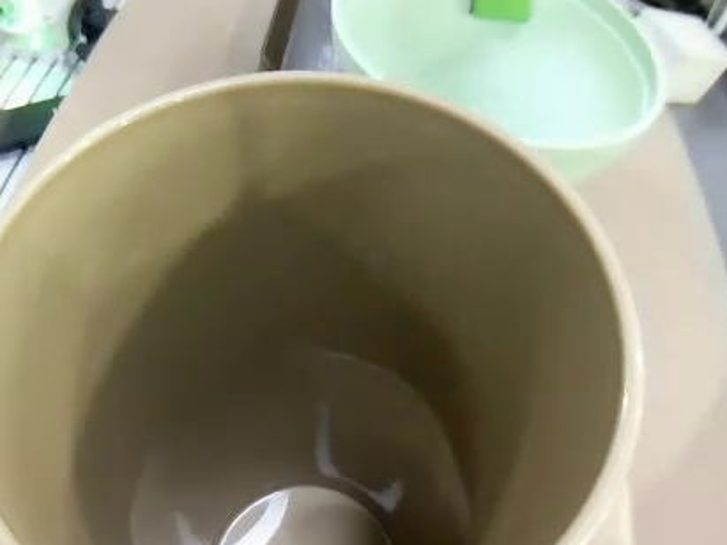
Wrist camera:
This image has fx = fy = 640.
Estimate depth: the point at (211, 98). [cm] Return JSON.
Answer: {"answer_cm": 10.3}
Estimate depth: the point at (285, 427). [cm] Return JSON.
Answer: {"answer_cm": 15.3}
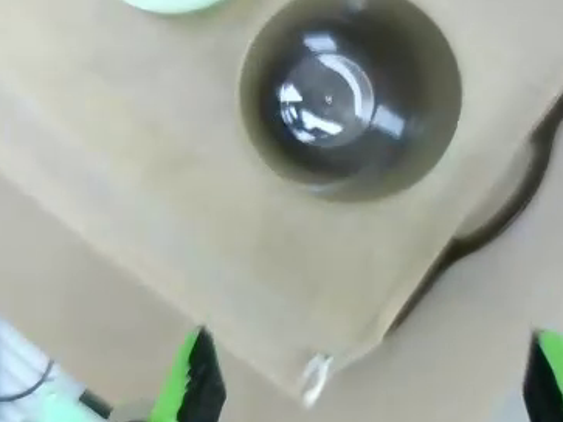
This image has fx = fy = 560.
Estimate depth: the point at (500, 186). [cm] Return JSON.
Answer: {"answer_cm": 35.7}
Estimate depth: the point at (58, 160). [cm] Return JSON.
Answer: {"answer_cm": 37.2}
